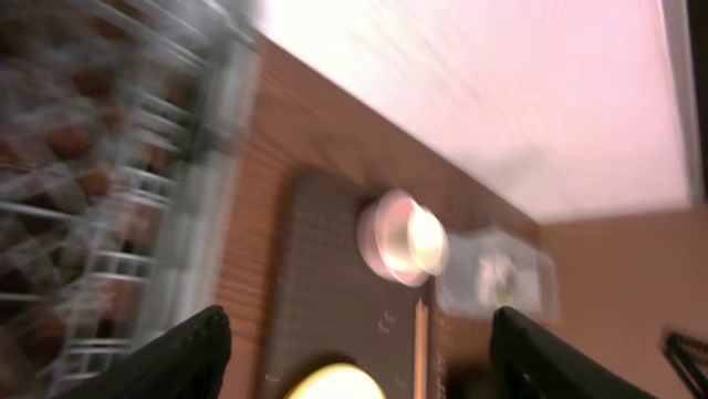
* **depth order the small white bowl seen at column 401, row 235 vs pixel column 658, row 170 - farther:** pixel column 658, row 170
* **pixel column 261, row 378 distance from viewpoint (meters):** 0.350
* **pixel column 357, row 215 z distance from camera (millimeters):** 496
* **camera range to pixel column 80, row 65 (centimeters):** 27.6
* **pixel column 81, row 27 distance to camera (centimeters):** 28.0
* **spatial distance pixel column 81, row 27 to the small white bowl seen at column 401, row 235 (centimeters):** 36.4
